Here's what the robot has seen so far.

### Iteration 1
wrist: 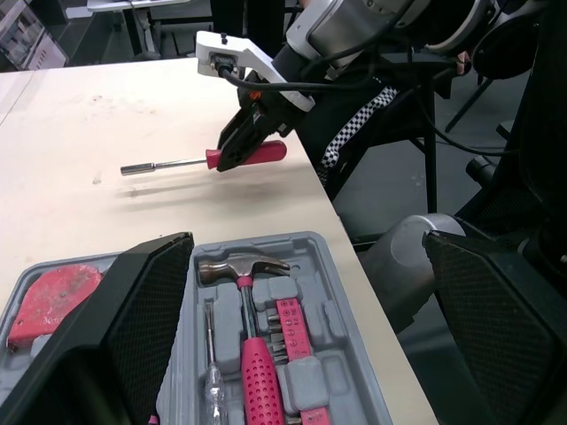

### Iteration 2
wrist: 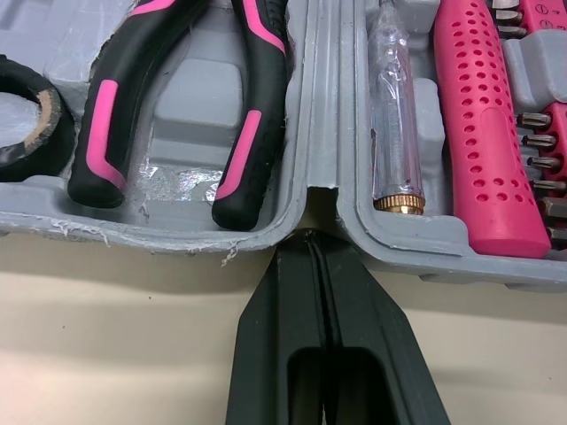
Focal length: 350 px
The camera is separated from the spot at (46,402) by 0.085 m.
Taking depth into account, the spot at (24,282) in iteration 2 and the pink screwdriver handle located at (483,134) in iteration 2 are 0.132 m apart.
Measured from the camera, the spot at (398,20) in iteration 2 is 0.117 m away.
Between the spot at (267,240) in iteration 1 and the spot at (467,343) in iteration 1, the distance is 0.224 m.
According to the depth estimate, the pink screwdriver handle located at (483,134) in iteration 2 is 0.100 m from the camera.
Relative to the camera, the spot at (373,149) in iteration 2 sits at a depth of 0.099 m.
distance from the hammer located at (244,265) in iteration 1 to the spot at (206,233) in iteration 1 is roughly 0.071 m
